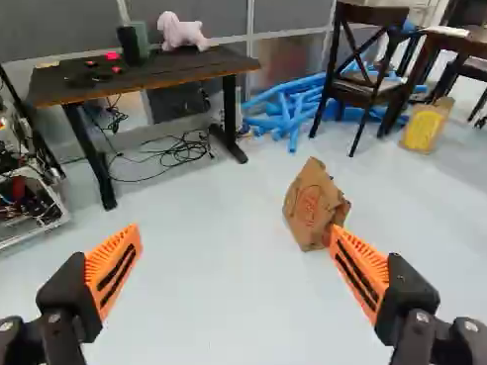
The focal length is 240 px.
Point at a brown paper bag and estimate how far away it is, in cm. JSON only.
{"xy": [316, 206], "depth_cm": 113.8}
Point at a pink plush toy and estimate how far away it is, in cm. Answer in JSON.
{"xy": [179, 33], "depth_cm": 144.7}
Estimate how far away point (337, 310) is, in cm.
94.1
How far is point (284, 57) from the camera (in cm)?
207.6
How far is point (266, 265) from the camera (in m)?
1.086
